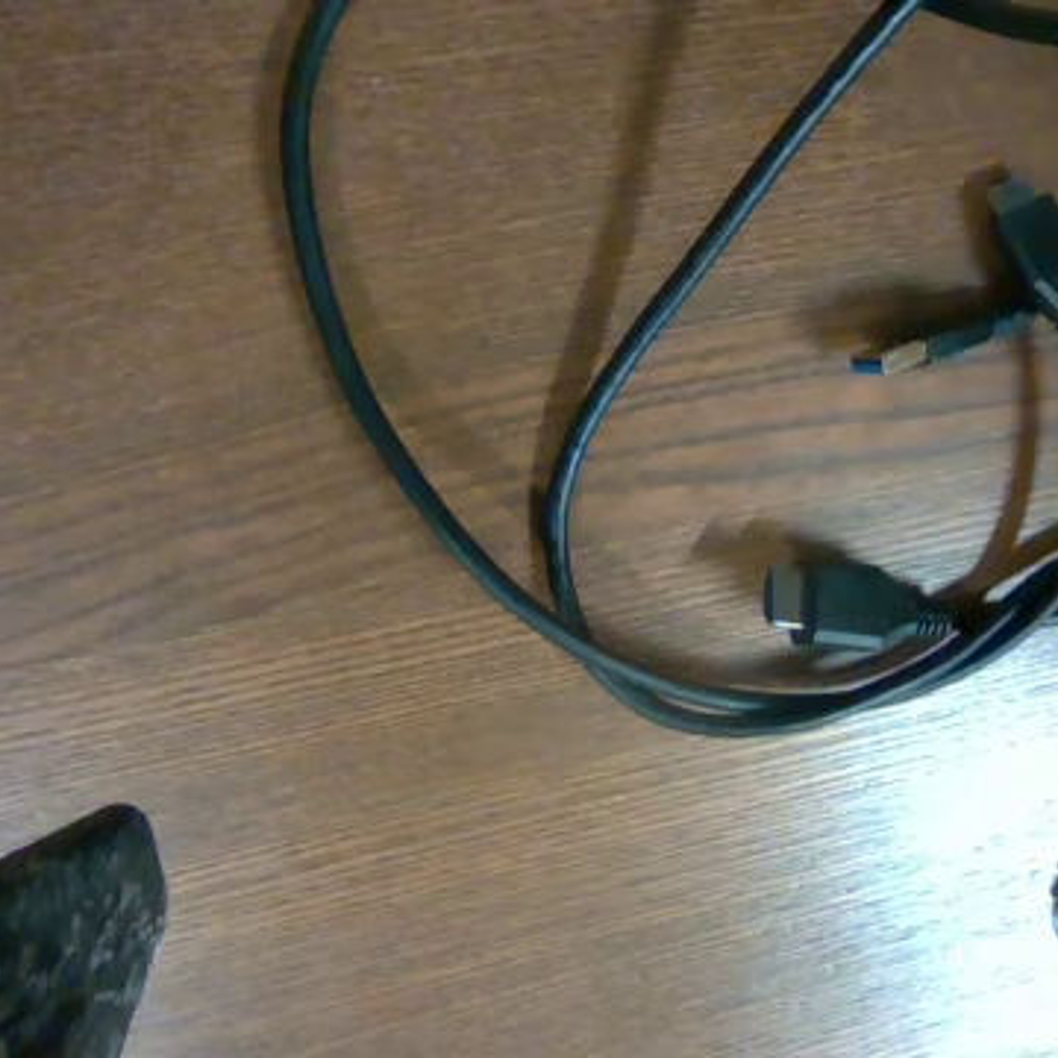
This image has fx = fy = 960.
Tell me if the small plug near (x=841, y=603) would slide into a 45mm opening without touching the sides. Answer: yep
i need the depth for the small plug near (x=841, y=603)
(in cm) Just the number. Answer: 22.2
